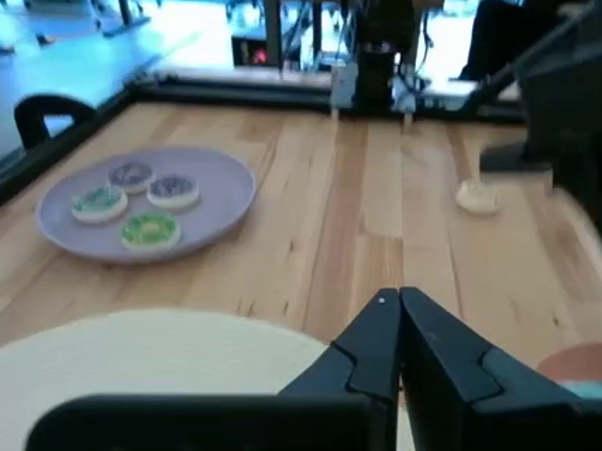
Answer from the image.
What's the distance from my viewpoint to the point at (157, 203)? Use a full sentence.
The camera is separated from the point at (157, 203) by 18.4 in.
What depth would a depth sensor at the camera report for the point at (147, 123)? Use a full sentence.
The z-distance from the camera to the point at (147, 123) is 26.0 in.
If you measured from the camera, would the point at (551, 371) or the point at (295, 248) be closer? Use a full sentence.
Between the point at (551, 371) and the point at (295, 248), the one closer to the camera is the point at (551, 371).
